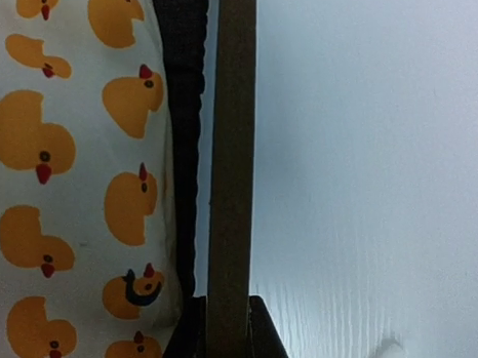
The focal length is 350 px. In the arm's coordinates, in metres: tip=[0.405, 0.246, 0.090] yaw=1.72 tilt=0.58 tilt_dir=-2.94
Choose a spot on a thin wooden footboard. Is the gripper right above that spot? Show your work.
Thin wooden footboard: pixel (235, 91)
Spot straight below the gripper: (225, 312)
Offset right in the picture ≈ 0.005 m
Offset up in the picture ≈ 0.060 m
Picture right, in the arm's axes = (cos(yaw), sin(yaw)) = (cos(1.72), sin(1.72)) = (-0.149, 0.989)
Picture up, in the arm's axes = (-sin(yaw), cos(yaw)) = (-0.989, -0.149)
Move = offset right × picture right + offset up × picture up = 0.005 × (-0.149, 0.989) + 0.060 × (-0.989, -0.149) = (-0.060, -0.004) m
Target = tip + move = (0.405, 0.246) + (-0.060, -0.004) = (0.345, 0.242) m
Distance to move = √((-0.060)² + (-0.004)²) = 0.060 m
Lined up (within 0.02 m)? 0.060 ≥ 0.02, so no
